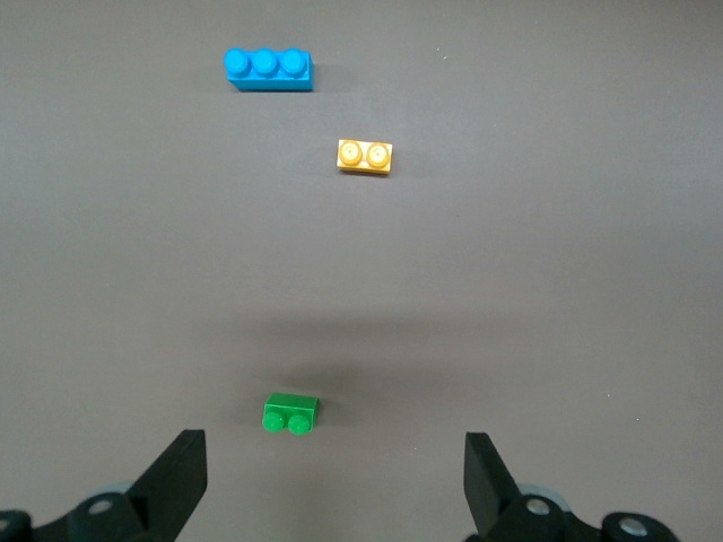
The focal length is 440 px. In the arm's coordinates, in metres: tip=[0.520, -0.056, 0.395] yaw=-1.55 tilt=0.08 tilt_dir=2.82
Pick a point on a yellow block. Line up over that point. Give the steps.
Yellow block: pixel (365, 155)
Going straight down, the gripper lands at: (365, 274)
Offset right in the image ≈ 0.004 m
Offset up in the image ≈ 0.144 m
Image right, in the arm's axes = (cos(yaw), sin(yaw)) = (cos(-1.55), sin(-1.55)) = (0.021, -1.000)
Image up, in the arm's axes = (-sin(yaw), cos(yaw)) = (1.000, 0.021)
Move = offset right × image right + offset up × image up = 0.004 × (0.021, -1.000) + 0.144 × (1.000, 0.021) = (0.144, -0.001) m
Goal = tip + move = (0.520, -0.056) + (0.144, -0.001) = (0.664, -0.057) m
Distance to move = √(0.144² + (-0.001)²) = 0.144 m
Lined up before moving (within 0.02 m)? 0.144 ≥ 0.02, so no
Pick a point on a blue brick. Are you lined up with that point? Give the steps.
Blue brick: pixel (269, 68)
Going straight down, the gripper lands at: (365, 274)
Offset right in the image ≈ -0.099 m
Offset up in the image ≈ 0.238 m
Image right, in the arm's axes = (cos(yaw), sin(yaw)) = (cos(-1.55), sin(-1.55)) = (0.021, -1.000)
Image up, in the arm's axes = (-sin(yaw), cos(yaw)) = (1.000, 0.021)
Move = offset right × image right + offset up × image up = -0.099 × (0.021, -1.000) + 0.238 × (1.000, 0.021) = (0.236, 0.104) m
Goal = tip + move = (0.520, -0.056) + (0.236, 0.104) = (0.756, 0.048) m
Distance to move = √(0.236² + 0.104²) = 0.258 m
Lined up (within 0.02 m)? 0.258 ≥ 0.02, so no
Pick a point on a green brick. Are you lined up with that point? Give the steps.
Green brick: pixel (292, 413)
Going straight down, the gripper lands at: (365, 274)
Offset right in the image ≈ -0.092 m
Offset up in the image ≈ -0.167 m
Image right, in the arm's axes = (cos(yaw), sin(yaw)) = (cos(-1.55), sin(-1.55)) = (0.021, -1.000)
Image up, in the arm's axes = (-sin(yaw), cos(yaw)) = (1.000, 0.021)
Move = offset right × image right + offset up × image up = -0.092 × (0.021, -1.000) + (-0.167) × (1.000, 0.021) = (-0.169, 0.088) m
Goal = tip + move = (0.520, -0.056) + (-0.169, 0.088) = (0.351, 0.032) m
Distance to move = √((-0.169)² + 0.088²) = 0.191 m
Lined up (within 0.02 m)? 0.191 ≥ 0.02, so no
